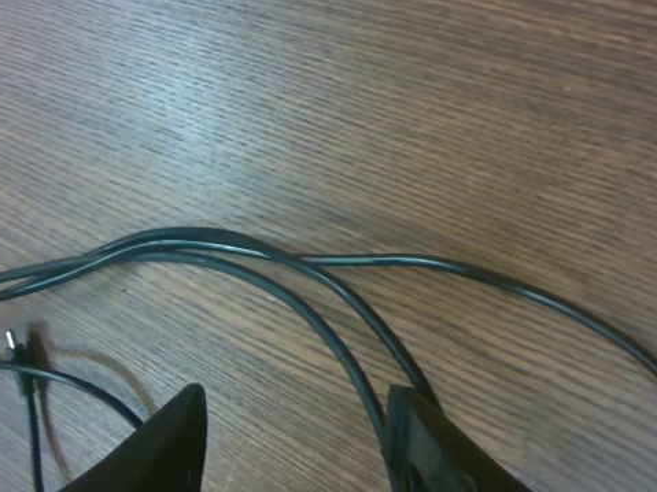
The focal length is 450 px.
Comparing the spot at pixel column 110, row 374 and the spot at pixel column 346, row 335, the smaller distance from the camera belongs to the spot at pixel column 346, row 335.
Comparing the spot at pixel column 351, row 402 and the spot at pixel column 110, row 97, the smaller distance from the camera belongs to the spot at pixel column 351, row 402.
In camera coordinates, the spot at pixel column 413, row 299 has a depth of 13.8 centimeters.
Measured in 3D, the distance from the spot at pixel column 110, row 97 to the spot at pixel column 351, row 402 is 14.3 centimeters.
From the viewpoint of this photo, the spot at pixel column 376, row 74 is 14.0 centimeters away.
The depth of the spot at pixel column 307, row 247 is 14.6 centimeters.
